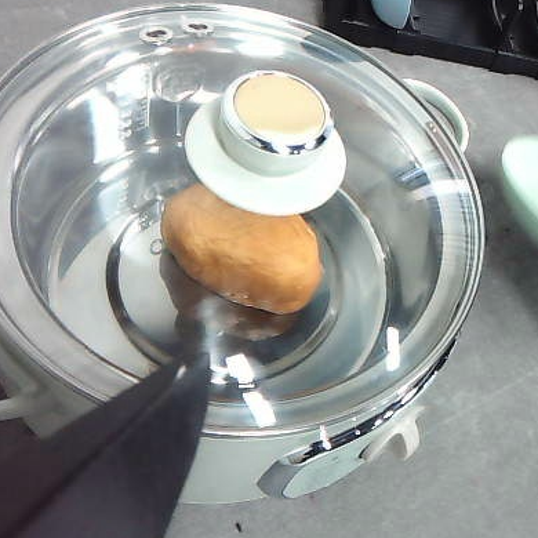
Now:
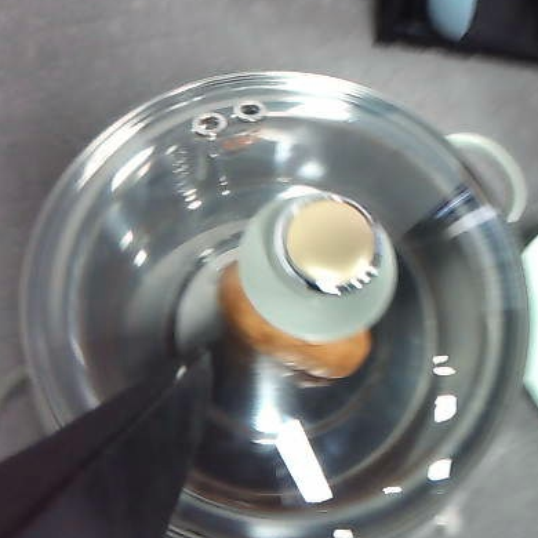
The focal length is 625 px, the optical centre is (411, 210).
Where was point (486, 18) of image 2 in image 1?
[427, 23]
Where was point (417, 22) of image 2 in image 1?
[361, 15]
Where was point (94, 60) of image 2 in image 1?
[38, 37]
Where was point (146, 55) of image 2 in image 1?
hidden
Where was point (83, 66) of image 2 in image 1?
[26, 43]
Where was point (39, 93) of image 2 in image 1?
out of view
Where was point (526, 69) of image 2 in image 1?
[467, 67]
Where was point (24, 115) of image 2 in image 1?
out of view
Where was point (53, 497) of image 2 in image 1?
on the gripper
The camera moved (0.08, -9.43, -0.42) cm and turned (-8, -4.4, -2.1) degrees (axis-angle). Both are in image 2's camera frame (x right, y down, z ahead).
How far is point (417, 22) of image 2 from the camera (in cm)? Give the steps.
Match in image 1: (361, 15)
Lens distortion: small
Without the rotation = (361, 15) rotated by (8, 4.4, 2.1) degrees = (417, -86)
Parallax in y = -86 - 22 = -108 px
Pixels from centre = -86 - 210 = -296 px
Depth = (focal length * move down - pixels from centre * move ahead) / parallax = (625 * (-9.43) - (-296) * (-0.42)) / (-108) = (-5893.75 - 124.32) / (-108) = -6018.07 / (-108) = 55.7 cm
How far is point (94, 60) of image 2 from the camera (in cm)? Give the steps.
Match in image 1: (38, 37)
Lens distortion: small
Without the rotation = (38, 37) rotated by (8, 4.4, 2.1) degrees = (92, -65)
Parallax in y = -65 - 60 = -125 px
Pixels from centre = -65 - 210 = -275 px
Depth = (focal length * move down - pixels from centre * move ahead) / parallax = (625 * (-9.43) - (-275) * (-0.42)) / (-125) = (-5893.75 - 115.5) / (-125) = -6009.25 / (-125) = 48.1 cm
